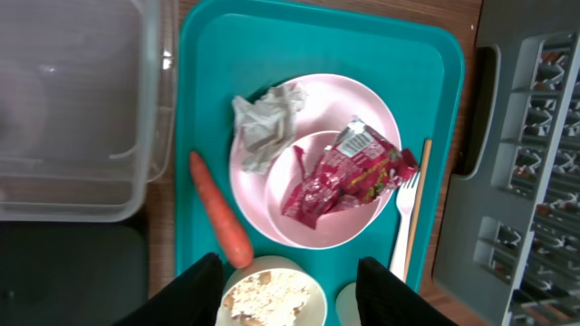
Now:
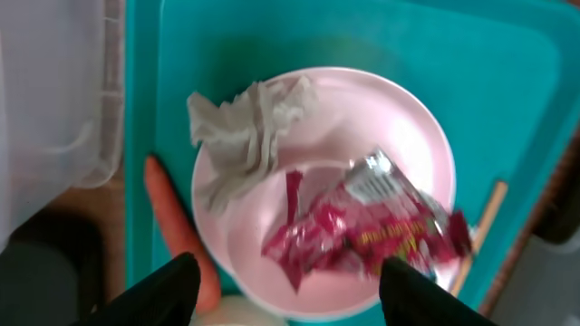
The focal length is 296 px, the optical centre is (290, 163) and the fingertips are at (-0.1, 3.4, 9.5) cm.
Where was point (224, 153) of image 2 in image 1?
[259, 134]
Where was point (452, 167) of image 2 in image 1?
[397, 127]
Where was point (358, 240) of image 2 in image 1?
[349, 185]
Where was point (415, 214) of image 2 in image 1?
[383, 152]
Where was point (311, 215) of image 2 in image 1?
[314, 176]
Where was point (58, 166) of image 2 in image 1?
[120, 168]
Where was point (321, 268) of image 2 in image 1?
[327, 213]
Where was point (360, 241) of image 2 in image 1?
[350, 185]
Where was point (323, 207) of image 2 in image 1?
[322, 167]
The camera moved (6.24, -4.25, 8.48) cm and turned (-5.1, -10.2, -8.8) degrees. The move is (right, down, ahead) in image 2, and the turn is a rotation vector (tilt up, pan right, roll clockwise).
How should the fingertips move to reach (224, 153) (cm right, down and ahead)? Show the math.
Same point in image 1: (259, 134)
Lens distortion: small
Corrected for the turn = (259, 134) rotated by (5.1, 10.2, 8.8) degrees = (319, 107)
Parallax in x = 319 - 224 = 95 px
Pixels from centre = 319 - 290 = 29 px
Depth = (focal length * move right - pixels from centre * move ahead) / parallax = (296 * 6.24 - 29 * 8.48) / 95 = (1847.04 - 245.92) / 95 = 1601.12 / 95 = 16.9 cm
Right of the camera = (x - centre x) * depth / focal length = (224 - 290) * 16.9 / 296 = -3.8 cm
Down from the camera = (y - centre y) * depth / focal length = (153 - 163) * 16.9 / 296 = -0.6 cm
Offset = (right, down, depth) - fingertips = (-3.8, -0.6, 16.9) - (-0.1, 3.4, 9.5) = (-3.7, -4.0, 7.4) cm
Would closing now pinch that exact spot? no
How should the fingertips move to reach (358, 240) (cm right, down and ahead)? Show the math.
Same point in image 1: (349, 185)
Lens distortion: small
Corrected for the turn = (349, 185) rotated by (5.1, 10.2, 8.8) degrees = (404, 172)
Parallax in y = 172 - 240 = -68 px
Pixels from centre = 172 - 163 = 9 px
Depth = (focal length * move down - pixels from centre * move ahead) / parallax = (296 * (-4.25) - 9 * 8.48) / (-68) = (-1258 - 76.32) / (-68) = -1334.32 / (-68) = 19.6 cm
Right of the camera = (x - centre x) * depth / focal length = (358 - 290) * 19.6 / 296 = 4.5 cm
Down from the camera = (y - centre y) * depth / focal length = (240 - 163) * 19.6 / 296 = 5.1 cm
Offset = (right, down, depth) - fingertips = (4.5, 5.1, 19.6) - (-0.1, 3.4, 9.5) = (4.6, 1.7, 10.1) cm
Would closing now pinch that exact spot? no
